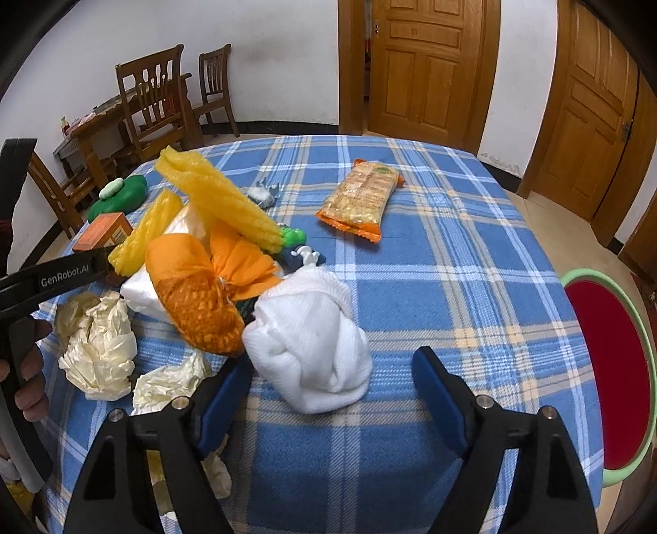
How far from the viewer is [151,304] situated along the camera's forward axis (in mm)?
98

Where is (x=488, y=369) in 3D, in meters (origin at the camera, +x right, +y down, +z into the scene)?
(0.086, 0.046, 0.112)

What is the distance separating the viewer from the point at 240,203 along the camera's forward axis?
0.359 feet

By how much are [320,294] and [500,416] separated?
7.9 cm

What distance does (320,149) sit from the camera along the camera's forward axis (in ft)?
0.925

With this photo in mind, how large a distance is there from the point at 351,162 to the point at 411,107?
1.803 m

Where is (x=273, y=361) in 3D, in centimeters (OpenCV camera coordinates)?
(-1.8, 2.4, 7.6)

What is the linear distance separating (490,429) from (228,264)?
0.382ft

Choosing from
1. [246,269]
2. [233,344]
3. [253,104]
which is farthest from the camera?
[253,104]

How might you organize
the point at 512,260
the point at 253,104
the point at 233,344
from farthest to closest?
the point at 253,104
the point at 512,260
the point at 233,344

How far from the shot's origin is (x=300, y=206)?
203 mm

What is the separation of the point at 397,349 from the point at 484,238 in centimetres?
12.7

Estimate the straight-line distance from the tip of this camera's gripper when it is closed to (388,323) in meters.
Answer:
0.035

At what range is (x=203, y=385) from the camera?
7.9 cm

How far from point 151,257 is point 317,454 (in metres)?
0.108

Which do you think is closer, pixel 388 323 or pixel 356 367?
pixel 356 367

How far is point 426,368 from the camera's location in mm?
93

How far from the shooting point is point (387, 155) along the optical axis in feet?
0.884

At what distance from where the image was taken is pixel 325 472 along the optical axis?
88 mm

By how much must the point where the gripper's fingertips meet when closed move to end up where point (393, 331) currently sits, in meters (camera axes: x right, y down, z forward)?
(0.033, -0.012, 0.002)

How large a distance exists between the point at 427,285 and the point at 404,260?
2.4 centimetres

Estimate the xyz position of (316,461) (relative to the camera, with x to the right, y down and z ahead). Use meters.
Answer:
(-0.006, 0.078, 0.092)

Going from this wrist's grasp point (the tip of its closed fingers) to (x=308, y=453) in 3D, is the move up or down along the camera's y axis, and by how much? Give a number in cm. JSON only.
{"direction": "down", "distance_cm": 3.8}

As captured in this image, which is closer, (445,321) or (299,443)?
(299,443)

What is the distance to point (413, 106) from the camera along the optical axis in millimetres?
1451

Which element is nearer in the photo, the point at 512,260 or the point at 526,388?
the point at 526,388

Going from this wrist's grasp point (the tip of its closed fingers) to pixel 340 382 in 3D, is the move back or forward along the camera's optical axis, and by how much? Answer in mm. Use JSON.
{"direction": "back", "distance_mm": 33}
